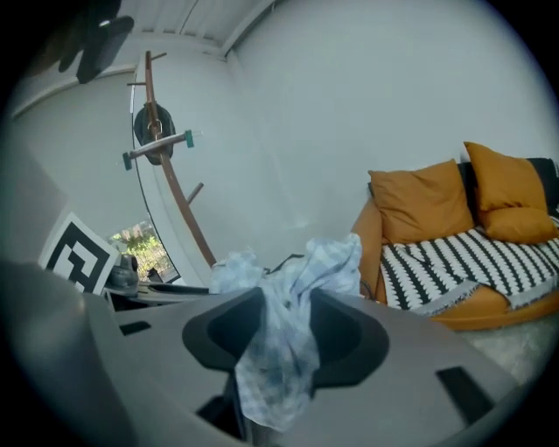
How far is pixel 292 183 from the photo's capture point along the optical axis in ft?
3.620

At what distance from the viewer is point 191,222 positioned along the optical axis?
0.394 metres

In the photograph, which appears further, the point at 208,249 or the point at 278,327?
the point at 208,249

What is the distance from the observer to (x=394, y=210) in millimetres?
459

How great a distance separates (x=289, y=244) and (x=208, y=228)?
805 mm

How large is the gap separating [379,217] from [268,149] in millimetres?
1046

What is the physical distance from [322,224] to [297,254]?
465 mm

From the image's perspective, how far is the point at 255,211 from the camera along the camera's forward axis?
1.096m

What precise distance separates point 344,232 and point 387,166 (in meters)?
0.568

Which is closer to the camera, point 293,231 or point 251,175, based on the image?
point 251,175

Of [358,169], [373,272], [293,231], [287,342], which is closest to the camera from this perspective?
[287,342]

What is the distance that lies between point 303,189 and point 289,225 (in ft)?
1.296

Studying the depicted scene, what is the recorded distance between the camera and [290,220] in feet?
4.170

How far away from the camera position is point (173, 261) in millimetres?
662

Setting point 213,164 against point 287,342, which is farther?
point 213,164

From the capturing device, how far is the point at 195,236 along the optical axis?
403 mm

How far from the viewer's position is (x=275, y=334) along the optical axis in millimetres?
94

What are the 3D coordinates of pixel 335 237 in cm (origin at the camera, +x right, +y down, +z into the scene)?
(47.1, 11.8, 105.9)

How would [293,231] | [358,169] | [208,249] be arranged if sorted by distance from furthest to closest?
[293,231] → [358,169] → [208,249]

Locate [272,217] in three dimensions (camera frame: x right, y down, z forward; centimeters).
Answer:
(-6.5, -5.6, 121.8)

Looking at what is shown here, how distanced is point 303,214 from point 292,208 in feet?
0.404

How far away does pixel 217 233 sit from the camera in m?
0.876

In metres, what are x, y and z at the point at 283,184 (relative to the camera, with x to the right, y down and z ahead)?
(0.038, -0.353, 1.160)
